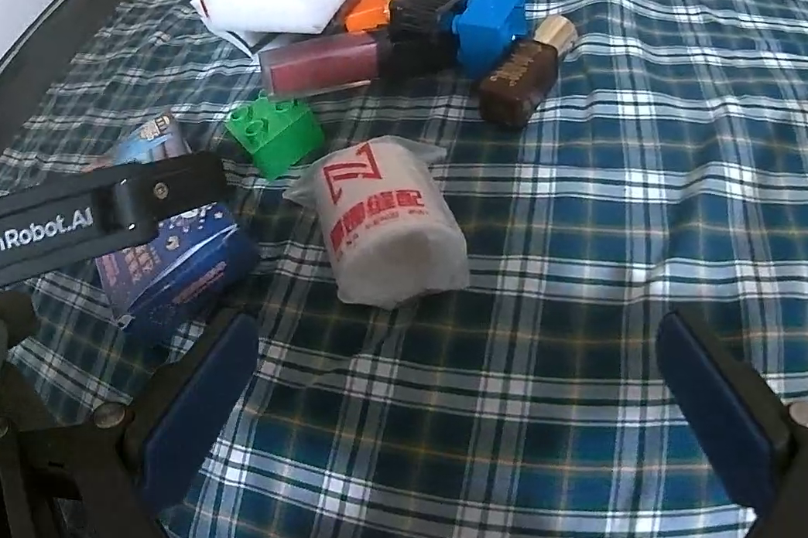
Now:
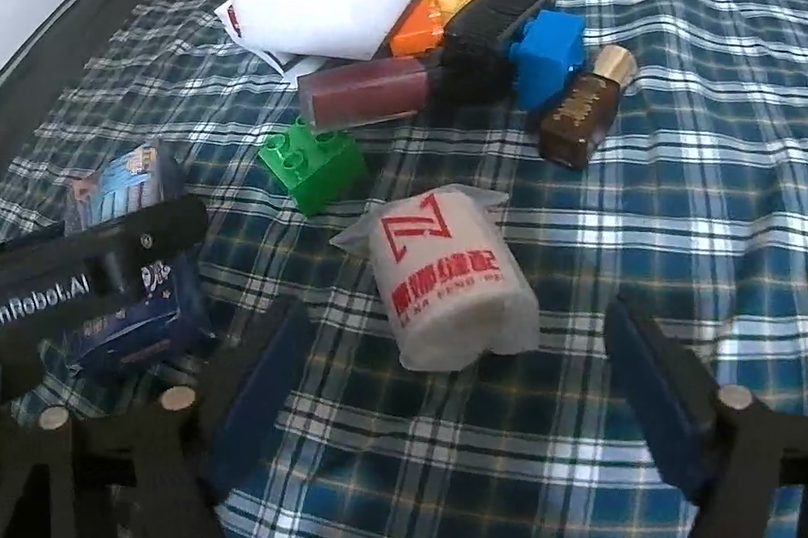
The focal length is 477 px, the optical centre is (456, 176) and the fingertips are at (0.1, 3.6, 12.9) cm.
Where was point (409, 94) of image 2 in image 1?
[360, 65]
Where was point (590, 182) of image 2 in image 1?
[528, 139]
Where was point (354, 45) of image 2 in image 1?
[305, 20]
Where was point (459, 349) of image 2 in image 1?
[391, 283]
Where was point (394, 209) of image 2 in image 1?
[334, 158]
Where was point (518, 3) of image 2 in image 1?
out of view
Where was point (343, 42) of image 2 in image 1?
[295, 19]
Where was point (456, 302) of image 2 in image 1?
[382, 233]
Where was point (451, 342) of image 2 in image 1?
[382, 275]
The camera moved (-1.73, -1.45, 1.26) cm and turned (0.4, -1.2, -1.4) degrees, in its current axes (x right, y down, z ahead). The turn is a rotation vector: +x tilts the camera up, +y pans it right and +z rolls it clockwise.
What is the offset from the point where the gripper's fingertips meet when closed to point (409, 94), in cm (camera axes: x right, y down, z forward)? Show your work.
Match in image 1: (360, 65)
Lens distortion: too large to triangulate
Estimated depth ≈ 18.1 cm
Right of the camera = (x - centre x) × depth / focal length = (409 - 456) × 18.1 / 477 = -1.8 cm
Down from the camera = (y - centre y) × depth / focal length = (94 - 176) × 18.1 / 477 = -3.1 cm
Offset = (right, down, depth) - fingertips = (-1.8, -3.1, 18.1) - (0.1, 3.6, 12.9) = (-1.9, -6.7, 5.2) cm
Would the fingertips close on that exact spot? no
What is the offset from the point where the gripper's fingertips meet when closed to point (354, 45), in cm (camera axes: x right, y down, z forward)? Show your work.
Match in image 1: (305, 20)
Lens distortion: too large to triangulate
Estimated depth ≈ 15.8 cm
Right of the camera ≈ -3.5 cm
Down from the camera ≈ -4.5 cm
Offset = (right, down, depth) - fingertips = (-3.5, -4.5, 15.8) - (0.1, 3.6, 12.9) = (-3.6, -8.1, 2.9) cm
Would the fingertips close on that exact spot? no
